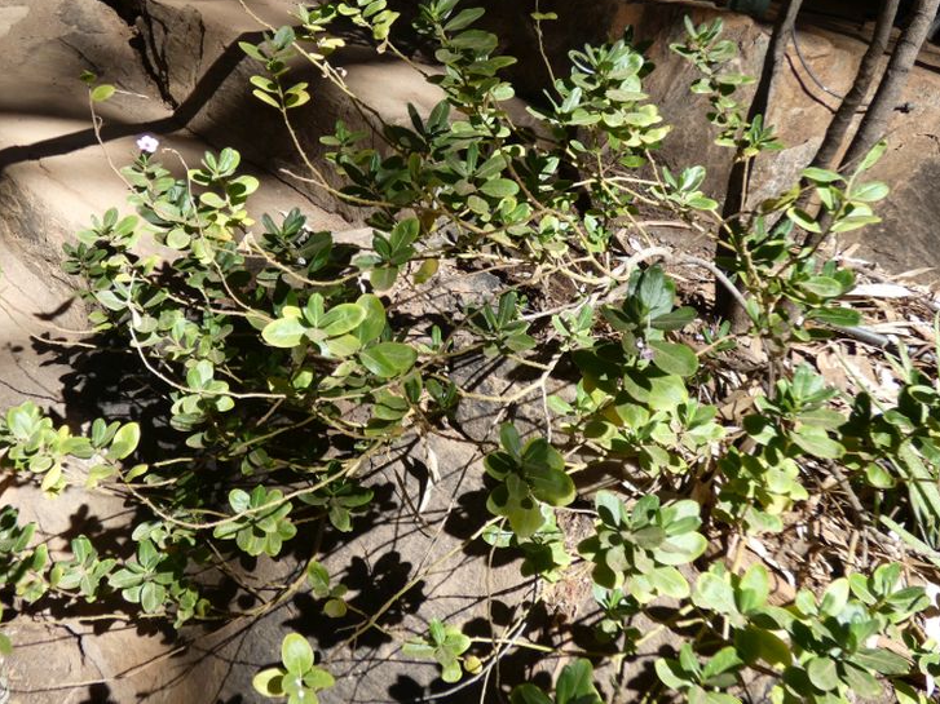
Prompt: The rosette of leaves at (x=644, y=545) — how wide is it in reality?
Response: 100 mm.

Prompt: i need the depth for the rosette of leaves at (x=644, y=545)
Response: 807 mm.

